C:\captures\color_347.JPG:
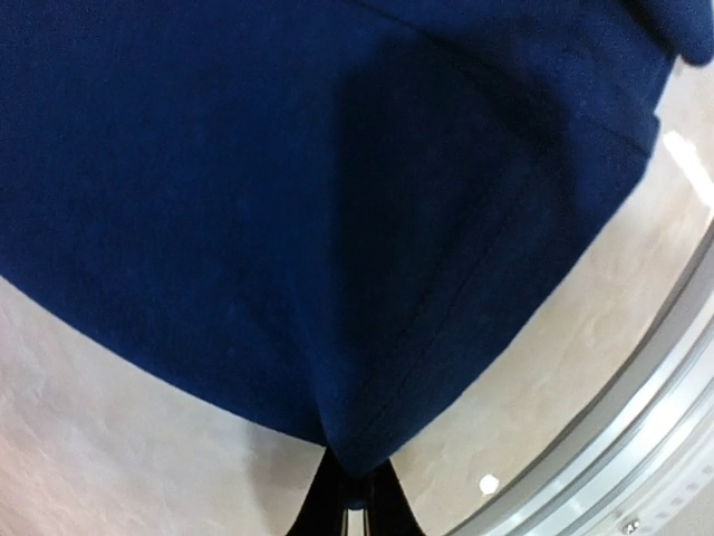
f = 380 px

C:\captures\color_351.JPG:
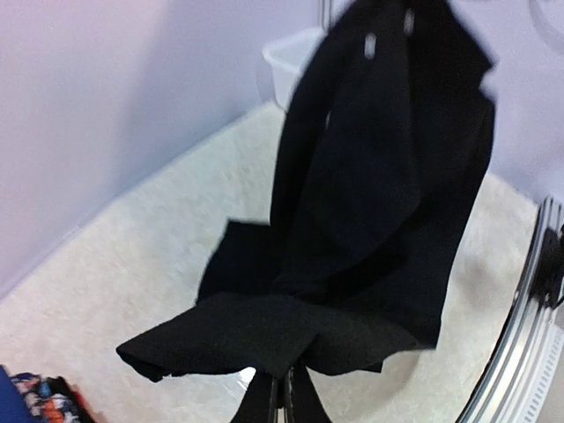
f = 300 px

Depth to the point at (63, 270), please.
around 45.8 cm
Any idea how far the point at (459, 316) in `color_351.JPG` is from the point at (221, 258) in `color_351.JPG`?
around 39.7 cm
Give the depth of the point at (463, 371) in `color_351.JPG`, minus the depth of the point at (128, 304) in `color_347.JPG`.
26.3 cm
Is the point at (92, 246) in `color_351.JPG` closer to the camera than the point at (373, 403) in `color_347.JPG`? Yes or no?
no
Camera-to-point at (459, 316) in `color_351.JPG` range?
around 39.7 cm
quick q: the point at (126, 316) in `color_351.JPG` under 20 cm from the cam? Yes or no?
no
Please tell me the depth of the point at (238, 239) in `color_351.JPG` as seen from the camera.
around 49.4 cm
